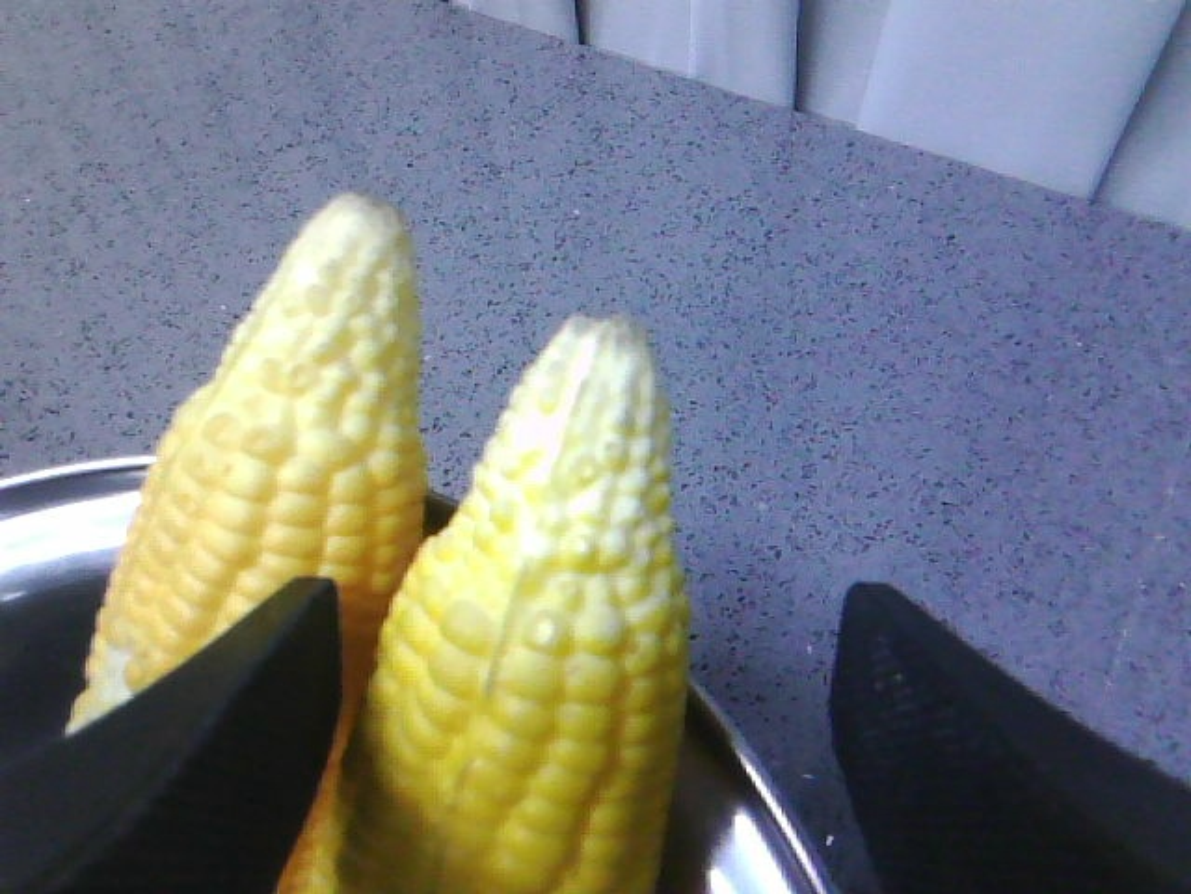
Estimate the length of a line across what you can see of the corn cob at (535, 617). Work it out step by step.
Actual size ≈ 3.6 cm
Edges: (399, 594), (685, 644)
Size in the image = √((685 - 399)² + (644 - 594)²) = 290 px
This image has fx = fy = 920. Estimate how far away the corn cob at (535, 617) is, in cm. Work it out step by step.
Depth = focal length × actual size / size in the image = 920 × 3.6 / 290 = 11.4 cm
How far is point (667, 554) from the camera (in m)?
0.113
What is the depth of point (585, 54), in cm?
47.5
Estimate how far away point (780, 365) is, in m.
0.360
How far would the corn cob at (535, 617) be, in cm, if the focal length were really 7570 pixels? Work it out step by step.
Depth = focal length × actual size / size in the image = 7570 × 3.6 / 290 = 94.0 cm
